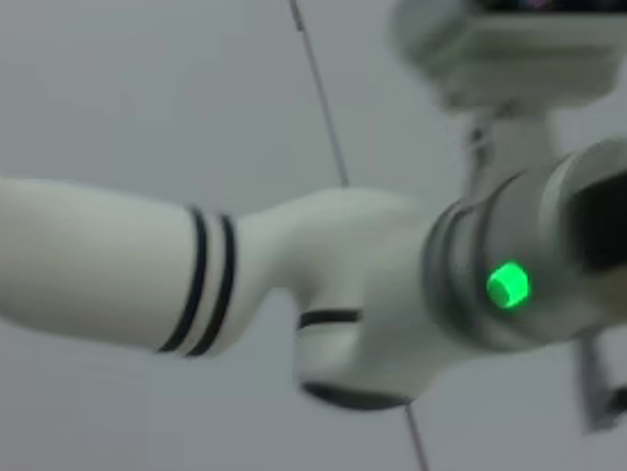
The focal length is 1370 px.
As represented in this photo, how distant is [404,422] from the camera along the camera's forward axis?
882 mm

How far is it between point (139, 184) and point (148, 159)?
0.017 meters

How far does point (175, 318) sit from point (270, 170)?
37.9 centimetres

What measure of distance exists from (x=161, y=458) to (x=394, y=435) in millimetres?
146

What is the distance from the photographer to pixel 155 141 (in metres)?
0.862

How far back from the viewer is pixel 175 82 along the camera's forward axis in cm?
86.4

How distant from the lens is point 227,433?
2.861ft

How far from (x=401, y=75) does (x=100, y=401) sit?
279 millimetres

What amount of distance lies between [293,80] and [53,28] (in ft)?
0.500

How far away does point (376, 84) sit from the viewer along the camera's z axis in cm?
87.7

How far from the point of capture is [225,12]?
86.8cm

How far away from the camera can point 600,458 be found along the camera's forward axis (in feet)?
2.912

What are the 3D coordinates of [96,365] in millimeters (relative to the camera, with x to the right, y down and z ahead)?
(-134, 80, 867)

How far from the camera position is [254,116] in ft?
2.850

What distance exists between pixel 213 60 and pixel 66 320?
40.6 cm

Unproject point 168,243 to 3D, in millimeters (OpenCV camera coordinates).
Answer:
(-52, 3, 494)

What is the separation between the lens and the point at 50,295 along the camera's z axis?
47.6 centimetres

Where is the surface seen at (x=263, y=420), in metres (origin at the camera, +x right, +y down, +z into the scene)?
(-0.031, 0.116, 0.874)
